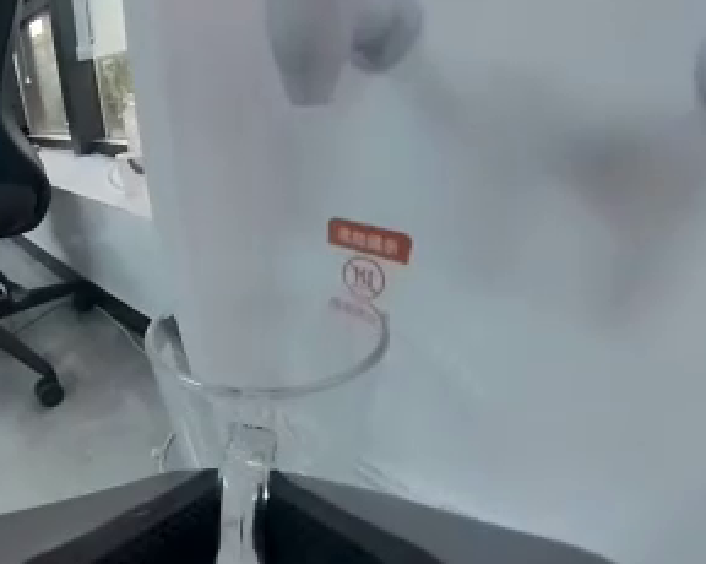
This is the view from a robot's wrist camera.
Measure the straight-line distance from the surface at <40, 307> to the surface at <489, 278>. About 126.9 cm
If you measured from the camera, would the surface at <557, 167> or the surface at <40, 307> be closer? The surface at <557, 167>
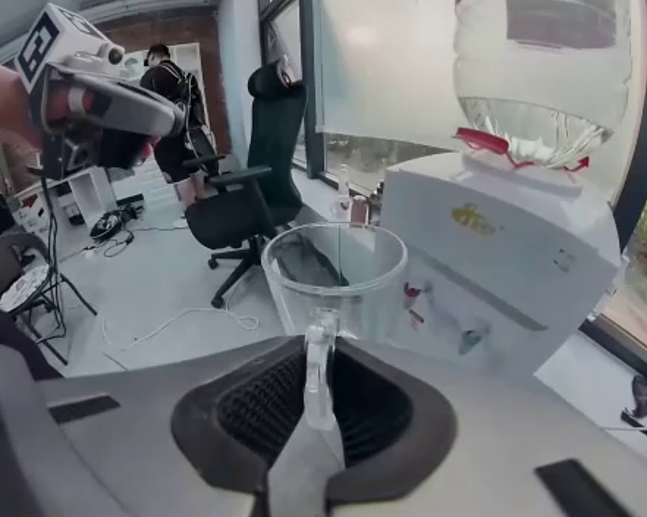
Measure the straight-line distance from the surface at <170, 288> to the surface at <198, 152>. About 114.1 cm
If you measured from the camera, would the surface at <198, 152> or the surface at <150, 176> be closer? The surface at <198, 152>
